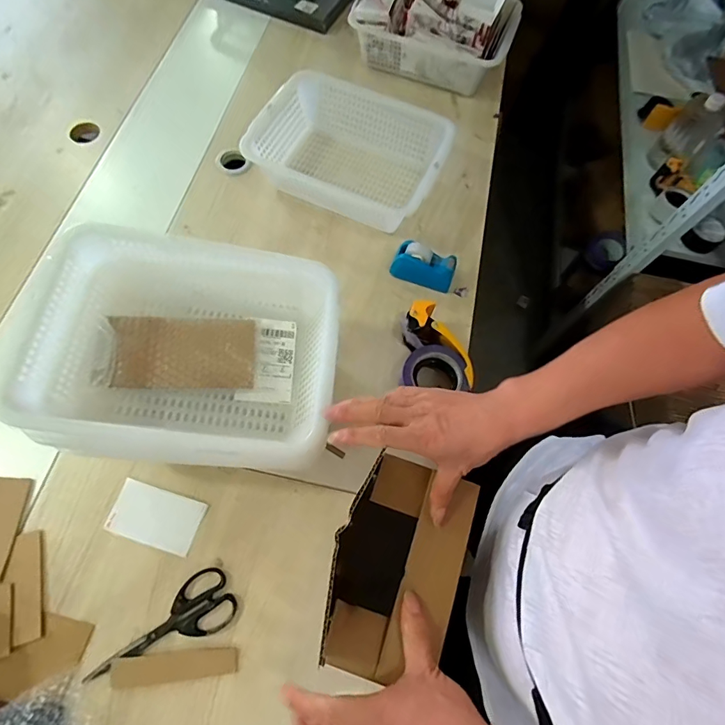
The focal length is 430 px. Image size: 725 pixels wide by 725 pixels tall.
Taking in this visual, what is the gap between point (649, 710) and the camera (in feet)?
0.733

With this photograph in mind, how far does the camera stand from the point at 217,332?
0.598 meters

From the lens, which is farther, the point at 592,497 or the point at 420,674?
the point at 420,674

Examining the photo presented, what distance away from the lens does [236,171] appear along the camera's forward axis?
0.892 meters

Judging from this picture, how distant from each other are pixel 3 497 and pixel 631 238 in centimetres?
151.9

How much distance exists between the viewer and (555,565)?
0.315 m

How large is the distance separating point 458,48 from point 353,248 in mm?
521

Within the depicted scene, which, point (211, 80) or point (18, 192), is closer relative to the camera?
point (18, 192)

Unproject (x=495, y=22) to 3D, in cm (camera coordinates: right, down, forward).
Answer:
(28.5, -73.2, 91.4)

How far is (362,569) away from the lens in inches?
22.32

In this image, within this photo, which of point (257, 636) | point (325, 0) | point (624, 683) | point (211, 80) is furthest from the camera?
point (325, 0)

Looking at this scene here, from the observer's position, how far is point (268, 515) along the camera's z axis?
63.6 centimetres

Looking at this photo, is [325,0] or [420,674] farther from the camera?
[325,0]

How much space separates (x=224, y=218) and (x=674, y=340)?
769 millimetres

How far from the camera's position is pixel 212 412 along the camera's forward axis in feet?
1.868

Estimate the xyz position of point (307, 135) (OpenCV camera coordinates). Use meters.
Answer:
(-0.123, -0.504, 0.946)

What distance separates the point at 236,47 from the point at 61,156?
1.676 feet

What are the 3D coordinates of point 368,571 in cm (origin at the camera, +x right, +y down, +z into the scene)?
(0.8, 27.8, 56.7)

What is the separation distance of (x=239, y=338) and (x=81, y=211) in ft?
1.826

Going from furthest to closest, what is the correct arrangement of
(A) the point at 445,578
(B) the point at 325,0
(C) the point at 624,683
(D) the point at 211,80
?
(B) the point at 325,0
(D) the point at 211,80
(A) the point at 445,578
(C) the point at 624,683

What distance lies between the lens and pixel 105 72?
1.066 metres

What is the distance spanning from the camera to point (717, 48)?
1.323 m

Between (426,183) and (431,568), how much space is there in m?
0.643
